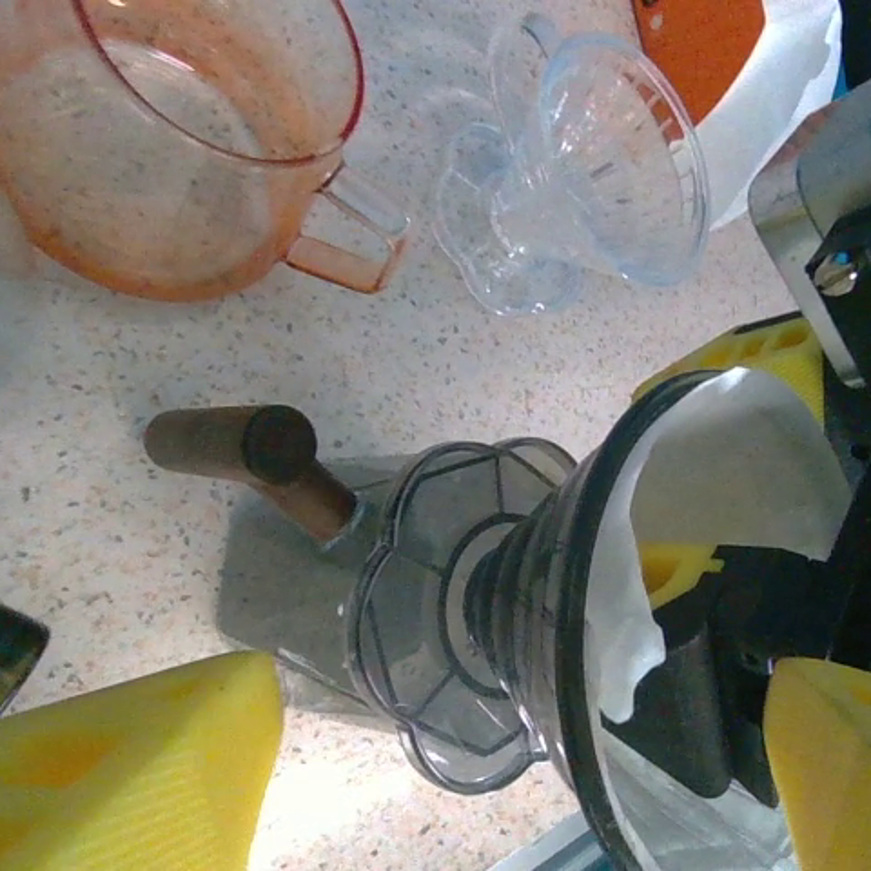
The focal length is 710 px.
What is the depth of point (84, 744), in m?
0.069
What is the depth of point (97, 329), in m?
0.227
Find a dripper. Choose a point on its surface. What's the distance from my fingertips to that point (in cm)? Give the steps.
Where the fingertips would meet: pixel (521, 694), depth ≈ 9.3 cm
Dripper: pixel (587, 180), depth ≈ 33.6 cm
Forward = object depth - fingertip depth = 33.6 - 9.3 = 24.3 cm
Right of the fingertips ≈ 3.5 cm
Down from the fingertips ≈ -15.5 cm
Straight-line distance = √(forward² + right² + down²) = √(24.3² + 3.5² + (-15.5)²) = 29.0 cm
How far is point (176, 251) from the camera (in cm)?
24.5
